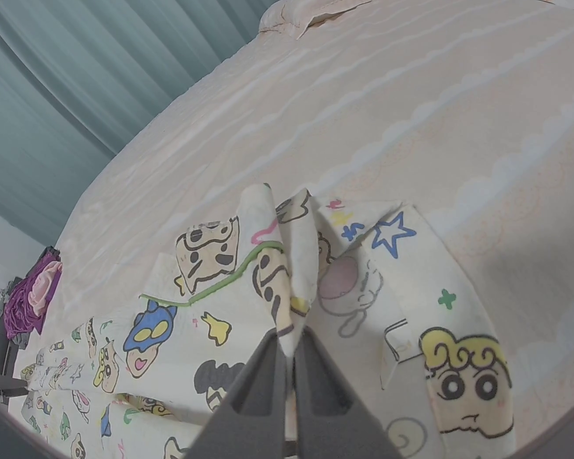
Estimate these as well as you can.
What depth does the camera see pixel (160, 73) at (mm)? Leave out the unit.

1117

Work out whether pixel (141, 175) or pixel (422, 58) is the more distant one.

pixel (141, 175)

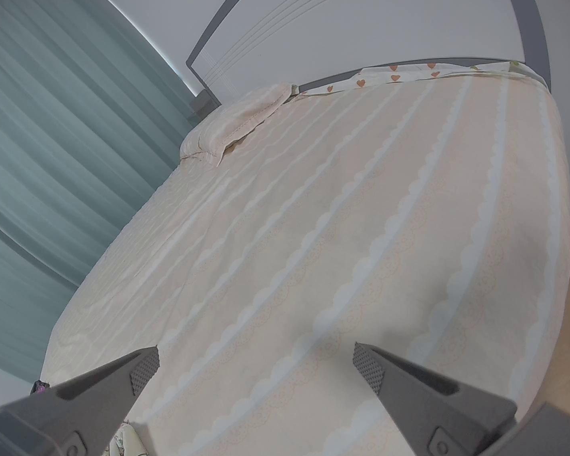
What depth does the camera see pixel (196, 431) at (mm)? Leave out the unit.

140

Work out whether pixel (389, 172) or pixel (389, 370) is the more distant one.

pixel (389, 172)

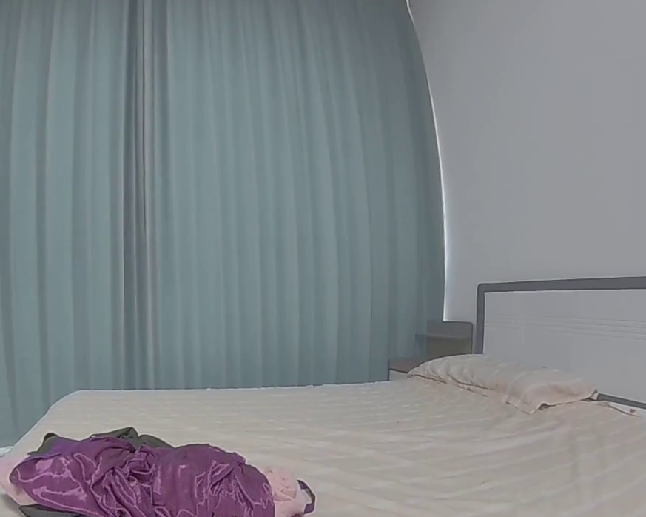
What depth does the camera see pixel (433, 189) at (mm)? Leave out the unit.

2407

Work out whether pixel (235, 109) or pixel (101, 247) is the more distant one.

pixel (235, 109)

